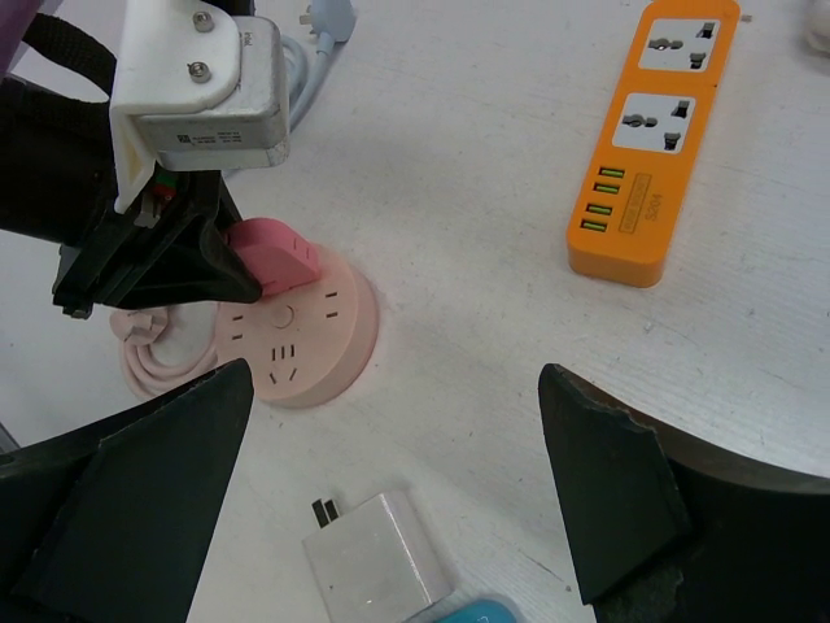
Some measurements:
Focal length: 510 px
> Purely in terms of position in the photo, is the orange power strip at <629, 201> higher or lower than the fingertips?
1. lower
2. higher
2
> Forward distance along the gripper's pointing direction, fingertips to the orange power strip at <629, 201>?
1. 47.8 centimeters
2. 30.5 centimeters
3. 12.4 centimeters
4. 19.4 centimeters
3
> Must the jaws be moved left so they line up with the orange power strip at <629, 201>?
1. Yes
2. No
2
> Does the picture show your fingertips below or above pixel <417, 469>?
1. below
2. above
2
